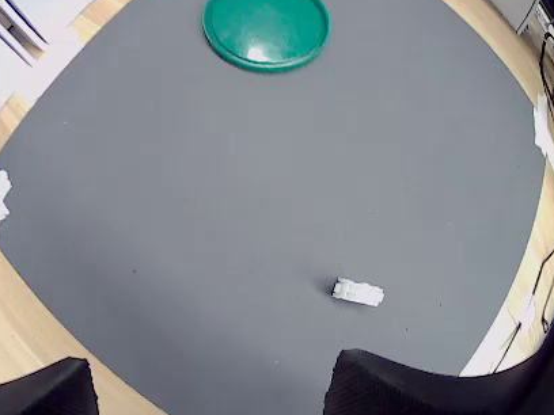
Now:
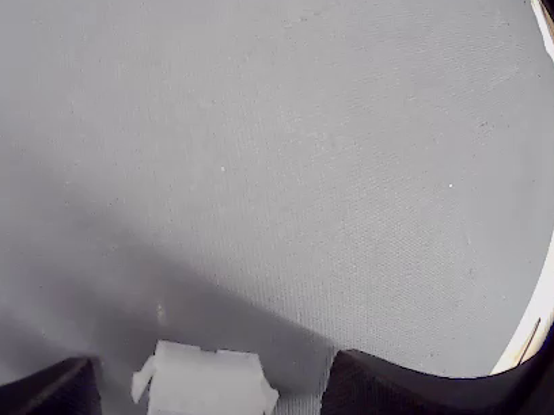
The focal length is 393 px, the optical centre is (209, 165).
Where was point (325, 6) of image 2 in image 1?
[408, 150]
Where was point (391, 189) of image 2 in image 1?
[423, 223]
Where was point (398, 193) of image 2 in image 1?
[426, 225]
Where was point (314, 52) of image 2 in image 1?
[402, 170]
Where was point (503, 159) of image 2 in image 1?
[477, 215]
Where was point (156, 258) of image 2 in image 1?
[344, 242]
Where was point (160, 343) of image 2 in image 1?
[340, 278]
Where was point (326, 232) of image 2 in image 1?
[400, 237]
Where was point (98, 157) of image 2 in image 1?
[328, 203]
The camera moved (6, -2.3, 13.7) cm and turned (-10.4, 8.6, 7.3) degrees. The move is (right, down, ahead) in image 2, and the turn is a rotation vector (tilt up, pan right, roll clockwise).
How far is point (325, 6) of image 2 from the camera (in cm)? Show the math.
Match in image 1: (408, 150)
Lens distortion: too large to triangulate
Depth ≈ 8.6 cm
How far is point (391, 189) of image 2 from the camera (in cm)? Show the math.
Match in image 1: (423, 223)
Lens distortion: too large to triangulate
Depth ≈ 8.3 cm
